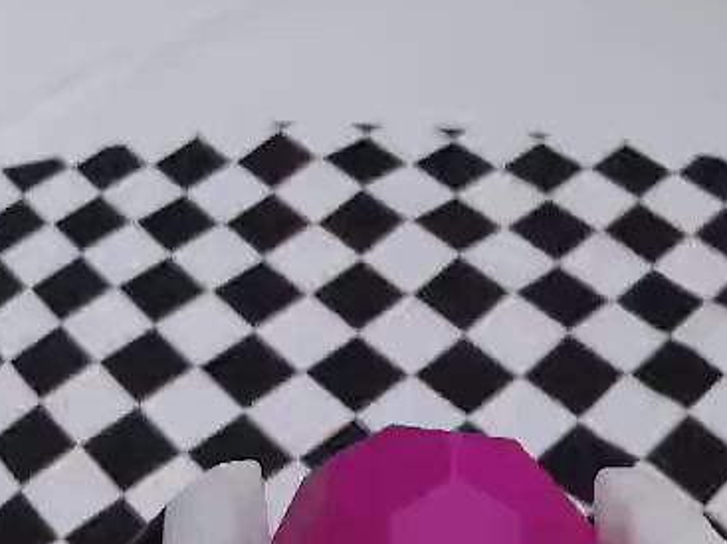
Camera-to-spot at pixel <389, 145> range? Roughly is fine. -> 35 cm.
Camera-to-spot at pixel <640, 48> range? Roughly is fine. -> 39 cm.
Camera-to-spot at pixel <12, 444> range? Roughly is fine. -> 27 cm.
